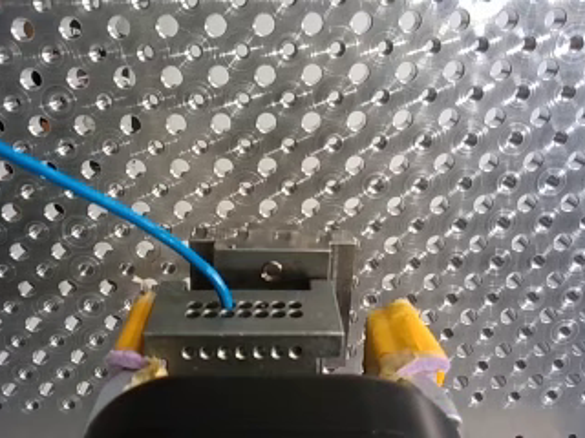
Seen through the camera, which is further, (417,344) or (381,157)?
(381,157)

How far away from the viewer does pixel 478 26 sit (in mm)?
235

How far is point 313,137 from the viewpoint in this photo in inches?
9.74

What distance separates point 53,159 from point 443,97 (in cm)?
17.5

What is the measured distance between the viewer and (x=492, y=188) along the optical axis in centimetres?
26.0

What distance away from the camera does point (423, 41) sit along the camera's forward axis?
23.6 centimetres

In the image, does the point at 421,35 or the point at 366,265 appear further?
the point at 366,265

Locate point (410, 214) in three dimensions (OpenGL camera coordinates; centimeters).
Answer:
(5.5, 0.2, -26.2)

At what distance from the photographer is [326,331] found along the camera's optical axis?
0.12 metres

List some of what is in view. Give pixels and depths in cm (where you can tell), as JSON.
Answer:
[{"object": "thin blue cable", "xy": [63, 177]}, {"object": "notched metal holder", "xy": [271, 265], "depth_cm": 13.7}, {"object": "grey metal connector block", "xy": [244, 320], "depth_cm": 12.1}]

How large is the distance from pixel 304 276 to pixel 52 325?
18.9 cm

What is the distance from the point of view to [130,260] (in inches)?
10.37

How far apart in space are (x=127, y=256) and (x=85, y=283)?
0.03 m

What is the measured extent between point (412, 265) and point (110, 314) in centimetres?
15.3

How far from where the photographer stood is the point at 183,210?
10.08 inches

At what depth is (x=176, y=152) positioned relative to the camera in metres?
0.25

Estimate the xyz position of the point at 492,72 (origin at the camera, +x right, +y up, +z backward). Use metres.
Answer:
(0.085, 0.063, -0.242)
